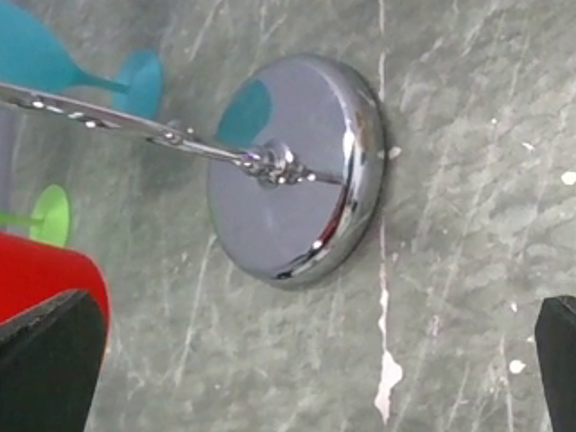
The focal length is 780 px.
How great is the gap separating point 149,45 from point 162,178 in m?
0.12

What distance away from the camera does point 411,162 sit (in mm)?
436

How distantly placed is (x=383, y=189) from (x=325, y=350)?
103mm

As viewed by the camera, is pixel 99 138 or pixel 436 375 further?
pixel 99 138

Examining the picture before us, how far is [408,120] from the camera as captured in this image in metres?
0.44

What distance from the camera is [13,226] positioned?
2.632 feet

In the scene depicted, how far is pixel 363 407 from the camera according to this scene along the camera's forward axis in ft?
1.44

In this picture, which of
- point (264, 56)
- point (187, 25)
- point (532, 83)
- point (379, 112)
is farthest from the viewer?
point (187, 25)

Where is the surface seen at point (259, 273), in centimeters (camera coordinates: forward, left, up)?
(48.9, 1.7, -3.6)

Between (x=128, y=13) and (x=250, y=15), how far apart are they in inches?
6.85

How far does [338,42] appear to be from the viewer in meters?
0.49

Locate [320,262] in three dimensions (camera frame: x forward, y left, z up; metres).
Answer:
(0.462, -0.020, -0.028)

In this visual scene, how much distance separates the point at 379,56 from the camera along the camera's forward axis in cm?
46.4

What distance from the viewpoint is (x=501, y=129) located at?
39.3 cm

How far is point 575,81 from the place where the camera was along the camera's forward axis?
1.202 ft

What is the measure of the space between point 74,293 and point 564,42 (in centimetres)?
30.5

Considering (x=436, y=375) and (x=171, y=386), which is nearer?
(x=436, y=375)

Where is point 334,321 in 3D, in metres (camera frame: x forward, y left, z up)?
(0.463, -0.029, -0.063)

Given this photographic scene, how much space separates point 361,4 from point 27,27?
24.8 cm

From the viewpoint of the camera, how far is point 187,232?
58.5 cm

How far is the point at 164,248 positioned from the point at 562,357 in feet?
1.62

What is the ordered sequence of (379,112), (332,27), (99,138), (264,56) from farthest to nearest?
(99,138) > (264,56) > (332,27) > (379,112)

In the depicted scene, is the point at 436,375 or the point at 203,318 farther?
the point at 203,318
